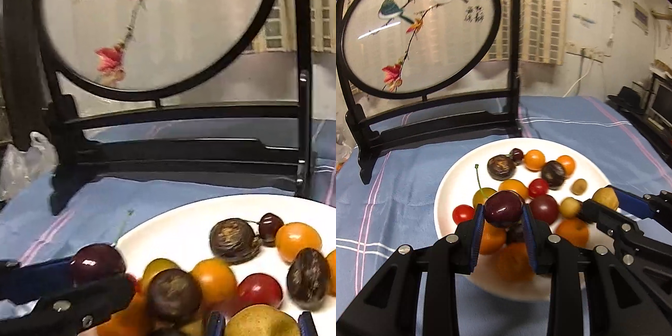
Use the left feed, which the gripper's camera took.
Determine the distance from the surface at <5, 150> to the surface at <9, 254>. [millimeters]
Approx. 1407 millimeters
Determine the distance from the surface at <23, 120> to the surface at <93, 268>. [millimeters]
Approx. 1484 millimeters
Determine the distance from the surface at <81, 14> to the surface at <323, 318>. [millimeters]
Approx. 406 millimeters
